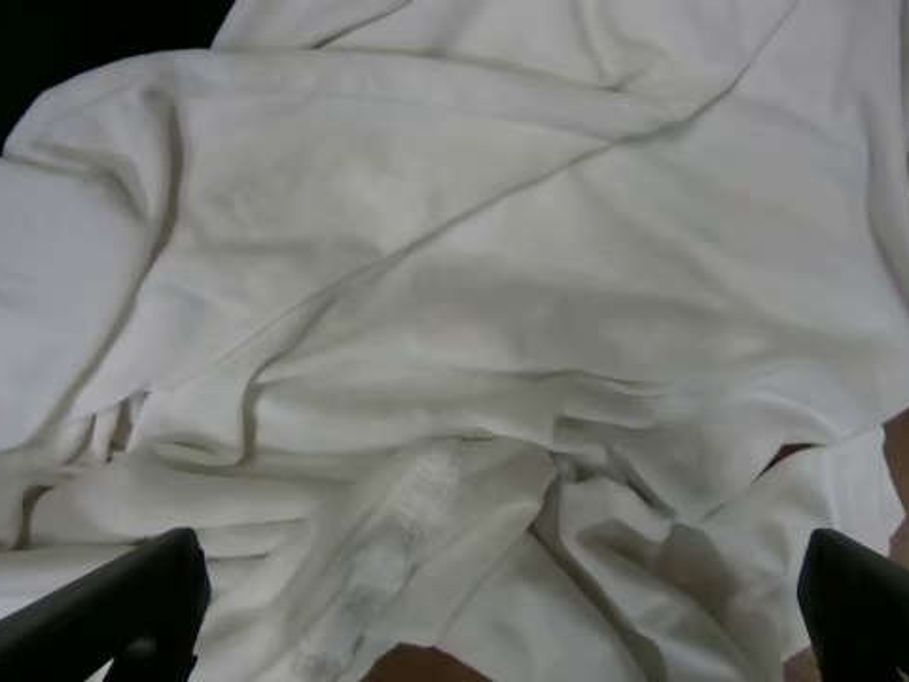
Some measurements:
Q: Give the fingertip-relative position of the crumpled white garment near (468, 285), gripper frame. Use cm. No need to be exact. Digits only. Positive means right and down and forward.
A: -1, 0, 11
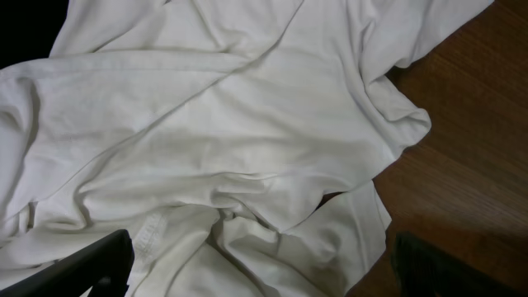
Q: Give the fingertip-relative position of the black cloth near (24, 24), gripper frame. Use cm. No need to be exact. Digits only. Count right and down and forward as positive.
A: -15, -7, 12
